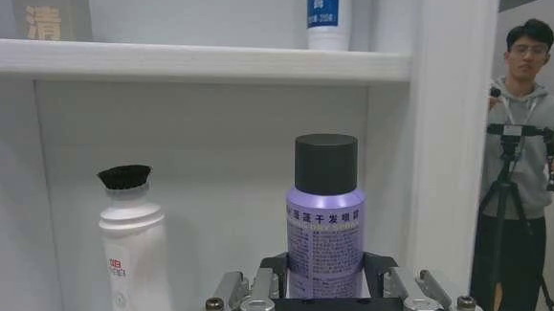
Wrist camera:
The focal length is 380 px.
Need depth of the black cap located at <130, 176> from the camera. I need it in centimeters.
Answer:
24.0 centimeters
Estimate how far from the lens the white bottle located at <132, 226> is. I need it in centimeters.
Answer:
23.6 centimeters
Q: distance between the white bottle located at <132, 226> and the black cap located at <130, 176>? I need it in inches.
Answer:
1.3 inches
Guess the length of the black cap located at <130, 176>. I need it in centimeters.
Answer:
2.9 centimeters
